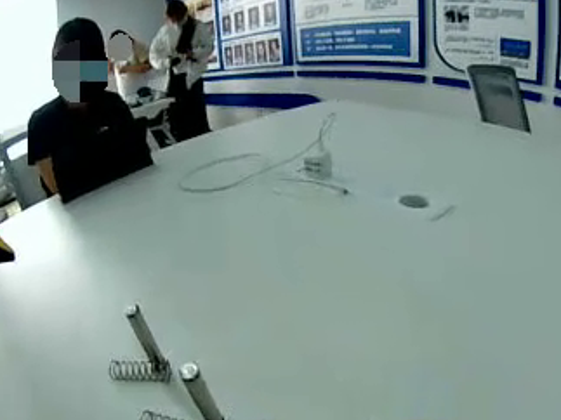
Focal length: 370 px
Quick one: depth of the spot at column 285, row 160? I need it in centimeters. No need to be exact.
67cm
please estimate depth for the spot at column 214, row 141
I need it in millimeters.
891mm
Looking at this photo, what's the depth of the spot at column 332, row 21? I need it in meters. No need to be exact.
2.51m
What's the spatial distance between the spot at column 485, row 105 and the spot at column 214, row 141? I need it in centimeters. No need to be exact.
88cm
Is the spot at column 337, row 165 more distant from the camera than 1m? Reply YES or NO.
NO
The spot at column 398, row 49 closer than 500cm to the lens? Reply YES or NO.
YES
